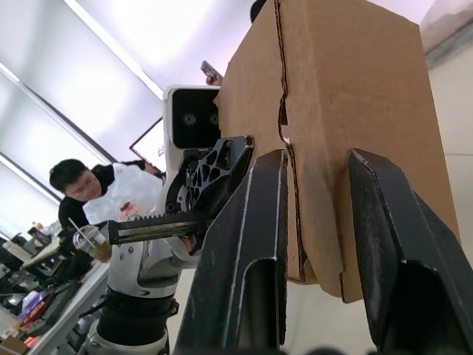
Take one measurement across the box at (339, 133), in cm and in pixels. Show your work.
Real size ≈ 7.3 cm
Opposite edges: (254, 150), (436, 114)
Size in pixels = √((436 − 254)² + (150 − 114)²) = 186 px
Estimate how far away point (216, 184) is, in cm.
15.5
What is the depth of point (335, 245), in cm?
9.5
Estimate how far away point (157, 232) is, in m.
0.166
